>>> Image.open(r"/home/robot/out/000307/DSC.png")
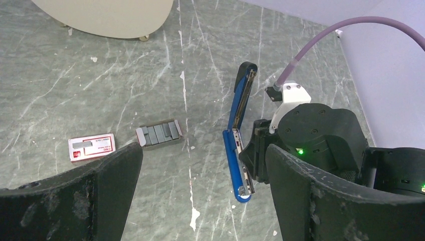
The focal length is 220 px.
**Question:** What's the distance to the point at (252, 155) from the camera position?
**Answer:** 362 millimeters

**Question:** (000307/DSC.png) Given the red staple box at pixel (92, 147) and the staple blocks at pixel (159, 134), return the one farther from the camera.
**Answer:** The staple blocks

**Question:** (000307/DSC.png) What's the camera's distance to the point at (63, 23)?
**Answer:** 420 millimeters

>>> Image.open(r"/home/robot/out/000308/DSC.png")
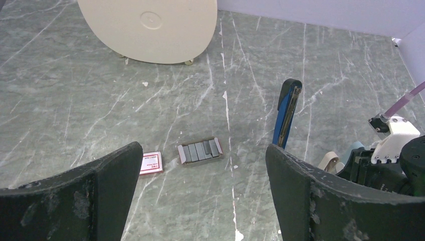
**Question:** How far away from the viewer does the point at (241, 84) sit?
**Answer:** 522 millimeters

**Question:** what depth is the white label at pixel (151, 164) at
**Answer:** 388 millimeters

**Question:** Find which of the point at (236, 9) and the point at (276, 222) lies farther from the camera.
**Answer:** The point at (236, 9)

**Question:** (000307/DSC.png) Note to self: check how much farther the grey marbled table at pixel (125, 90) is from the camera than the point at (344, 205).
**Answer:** 363 millimeters

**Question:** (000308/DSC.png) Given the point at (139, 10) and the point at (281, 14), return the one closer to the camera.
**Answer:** The point at (139, 10)

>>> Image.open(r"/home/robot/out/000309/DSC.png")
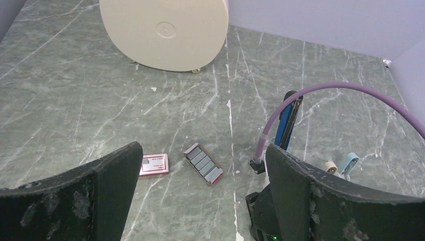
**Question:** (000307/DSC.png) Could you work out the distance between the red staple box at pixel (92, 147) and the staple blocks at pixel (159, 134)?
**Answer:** 116 millimeters

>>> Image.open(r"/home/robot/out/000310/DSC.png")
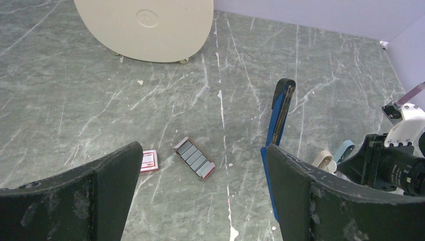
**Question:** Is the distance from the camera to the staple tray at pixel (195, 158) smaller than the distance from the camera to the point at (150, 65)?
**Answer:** Yes

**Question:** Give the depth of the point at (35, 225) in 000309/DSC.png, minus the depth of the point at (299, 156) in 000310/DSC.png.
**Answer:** -424 millimeters

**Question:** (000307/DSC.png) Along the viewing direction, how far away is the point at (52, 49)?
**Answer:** 398 millimeters

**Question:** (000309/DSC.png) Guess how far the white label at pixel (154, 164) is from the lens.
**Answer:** 401 millimeters

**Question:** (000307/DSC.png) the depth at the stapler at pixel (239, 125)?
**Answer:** 459 millimeters

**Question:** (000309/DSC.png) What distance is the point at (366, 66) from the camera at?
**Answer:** 738 millimeters

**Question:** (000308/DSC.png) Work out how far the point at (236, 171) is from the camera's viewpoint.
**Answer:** 430 millimeters

